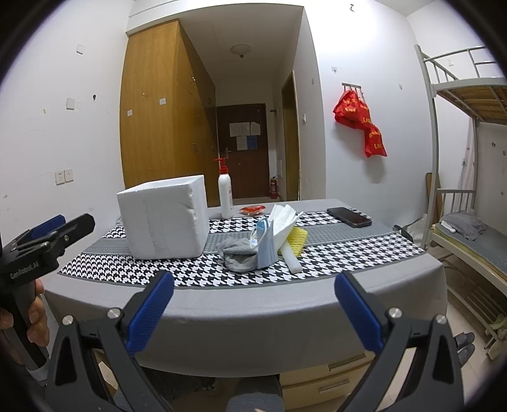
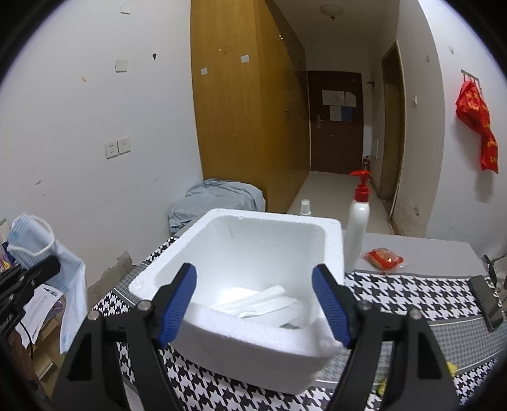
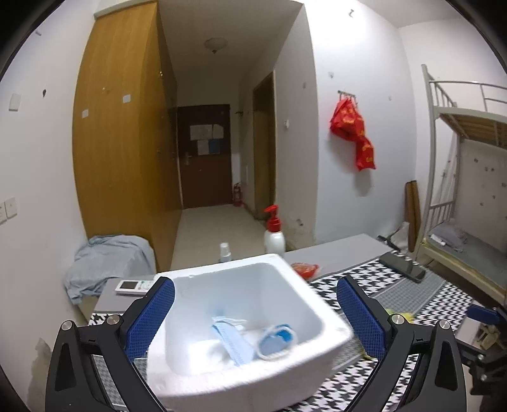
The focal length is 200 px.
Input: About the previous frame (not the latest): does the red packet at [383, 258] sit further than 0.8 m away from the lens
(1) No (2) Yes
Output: 1
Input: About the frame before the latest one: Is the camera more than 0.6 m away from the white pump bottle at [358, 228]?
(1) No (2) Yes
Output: 1
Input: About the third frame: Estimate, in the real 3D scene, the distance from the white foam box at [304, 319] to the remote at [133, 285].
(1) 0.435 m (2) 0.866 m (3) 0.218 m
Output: 1
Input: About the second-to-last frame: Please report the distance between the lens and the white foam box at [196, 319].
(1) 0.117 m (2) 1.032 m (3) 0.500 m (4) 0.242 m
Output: 1
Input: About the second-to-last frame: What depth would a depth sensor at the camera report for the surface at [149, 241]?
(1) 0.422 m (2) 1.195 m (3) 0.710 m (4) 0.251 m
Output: 2
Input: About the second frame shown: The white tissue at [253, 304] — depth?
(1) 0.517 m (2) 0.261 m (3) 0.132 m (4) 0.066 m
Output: 2
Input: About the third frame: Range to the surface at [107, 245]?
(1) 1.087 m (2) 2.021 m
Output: 1
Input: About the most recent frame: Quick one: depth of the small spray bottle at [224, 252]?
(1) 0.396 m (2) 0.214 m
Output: 1
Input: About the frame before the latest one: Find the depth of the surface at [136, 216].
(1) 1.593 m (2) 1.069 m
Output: 2
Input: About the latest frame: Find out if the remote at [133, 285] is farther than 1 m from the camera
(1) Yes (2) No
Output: 2
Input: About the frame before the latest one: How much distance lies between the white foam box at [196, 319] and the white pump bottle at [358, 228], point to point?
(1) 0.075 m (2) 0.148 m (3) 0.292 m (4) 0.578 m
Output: 3
